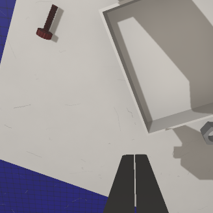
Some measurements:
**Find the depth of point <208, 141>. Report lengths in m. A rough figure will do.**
approximately 0.22 m

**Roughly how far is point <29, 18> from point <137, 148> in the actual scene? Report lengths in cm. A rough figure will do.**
approximately 20 cm

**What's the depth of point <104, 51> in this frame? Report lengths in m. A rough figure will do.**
approximately 0.21 m

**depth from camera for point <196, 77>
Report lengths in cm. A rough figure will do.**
approximately 20 cm

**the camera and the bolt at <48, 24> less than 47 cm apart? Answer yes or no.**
yes

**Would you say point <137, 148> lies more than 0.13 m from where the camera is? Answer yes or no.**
yes

